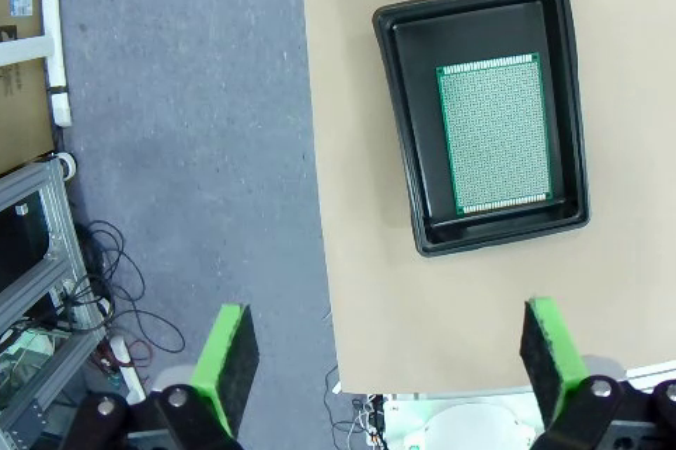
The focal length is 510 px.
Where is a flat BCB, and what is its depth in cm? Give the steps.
Pixel: (499, 133)
Opposite edges: (487, 60), (507, 206)
Span in the image = sqrt((507 - 487)**2 + (206 - 60)**2) = 147 px
Actual span ~ 11.9 cm
Depth = focal length * actual span / span in the image = 510 * 11.9 / 147 = 41.3 cm
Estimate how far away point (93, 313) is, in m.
1.345
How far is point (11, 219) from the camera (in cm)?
110.6
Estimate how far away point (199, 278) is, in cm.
144.5
